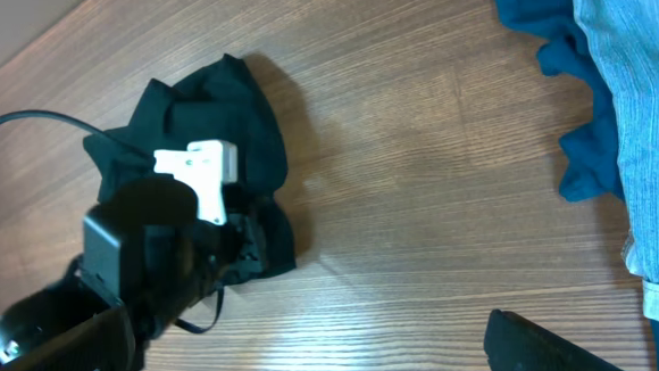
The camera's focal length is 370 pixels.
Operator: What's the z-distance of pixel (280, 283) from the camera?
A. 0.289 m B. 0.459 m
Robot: B
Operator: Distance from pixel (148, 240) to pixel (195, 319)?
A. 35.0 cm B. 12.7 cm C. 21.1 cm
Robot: A
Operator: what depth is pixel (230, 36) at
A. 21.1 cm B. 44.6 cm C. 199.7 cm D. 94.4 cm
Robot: B
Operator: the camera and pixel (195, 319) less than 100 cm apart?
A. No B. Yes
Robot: B
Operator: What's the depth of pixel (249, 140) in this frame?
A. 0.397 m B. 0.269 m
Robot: A
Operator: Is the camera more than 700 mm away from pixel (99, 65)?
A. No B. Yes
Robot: A
